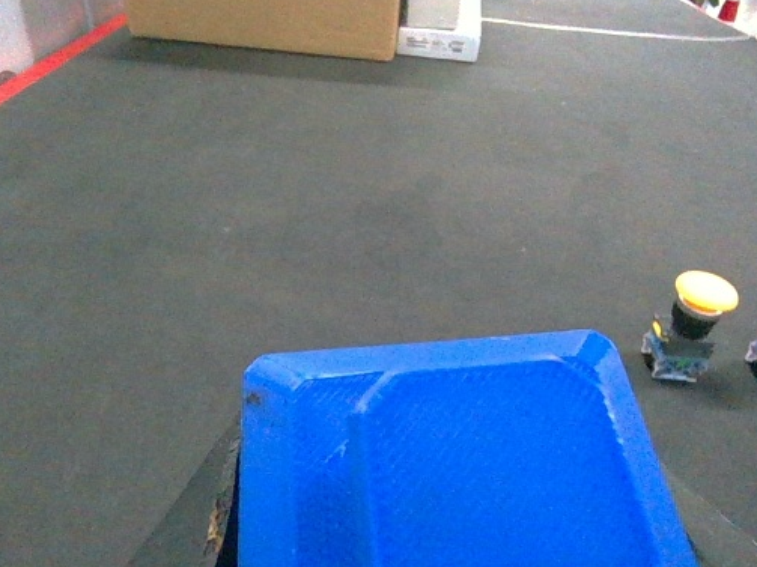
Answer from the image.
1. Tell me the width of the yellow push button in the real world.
About 38 millimetres.
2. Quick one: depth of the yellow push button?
About 401 millimetres.
